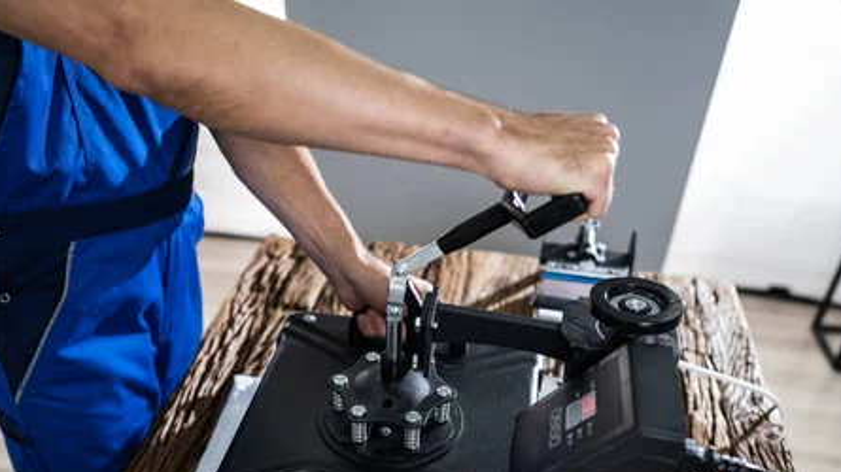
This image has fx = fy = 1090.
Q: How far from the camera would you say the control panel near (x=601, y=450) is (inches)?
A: Roughly 39.6 in
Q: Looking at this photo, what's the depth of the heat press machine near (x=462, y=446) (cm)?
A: Roughly 120.0 cm
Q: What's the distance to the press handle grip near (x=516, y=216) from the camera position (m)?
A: Roughly 1.115 m
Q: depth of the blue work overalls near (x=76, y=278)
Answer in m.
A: Roughly 1.327 m
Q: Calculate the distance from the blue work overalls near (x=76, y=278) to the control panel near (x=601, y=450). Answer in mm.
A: Roughly 675 mm
